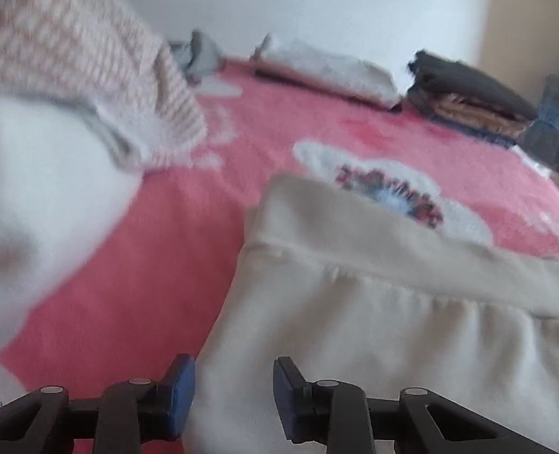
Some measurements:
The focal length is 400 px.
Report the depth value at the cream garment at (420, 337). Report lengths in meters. 0.229 m
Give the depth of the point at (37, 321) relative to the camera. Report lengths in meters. 0.198 m
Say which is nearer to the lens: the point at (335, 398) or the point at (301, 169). The point at (335, 398)
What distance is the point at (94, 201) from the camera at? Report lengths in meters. 0.238 m
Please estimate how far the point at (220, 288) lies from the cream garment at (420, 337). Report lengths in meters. 0.130 m
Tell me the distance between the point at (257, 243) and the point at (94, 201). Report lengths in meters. 0.108 m
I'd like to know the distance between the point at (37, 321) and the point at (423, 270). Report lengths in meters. 0.254 m
